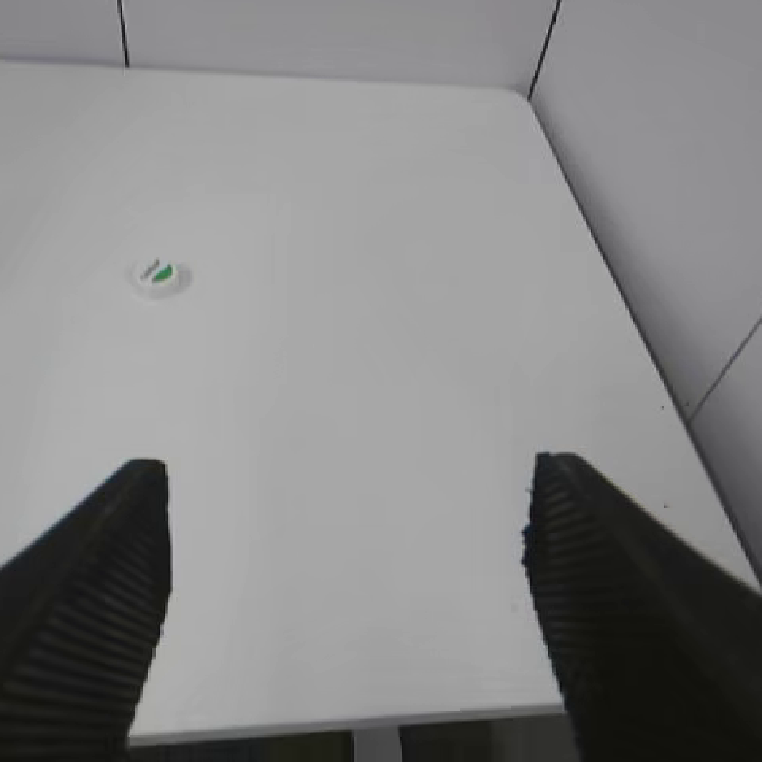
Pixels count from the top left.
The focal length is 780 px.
Along the approach vector, what's the offset from the TCP to the cap located at (164, 275)?
A) 18.9 cm
B) 199.1 cm
C) 41.4 cm
D) 90.7 cm
-> C
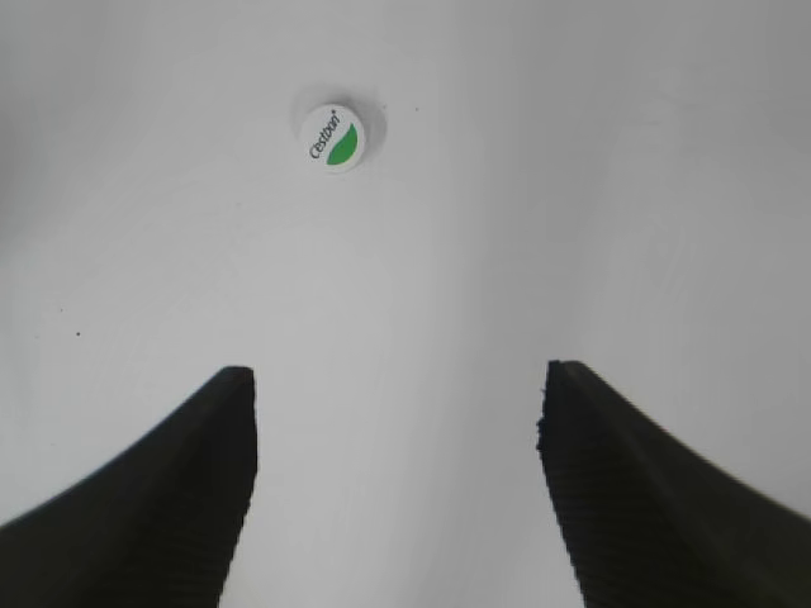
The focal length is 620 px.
Along the approach vector, what's the offset from the TCP to the cap located at (332, 136)?
A) 18.3 cm
B) 6.1 cm
C) 31.8 cm
D) 10.6 cm
-> A
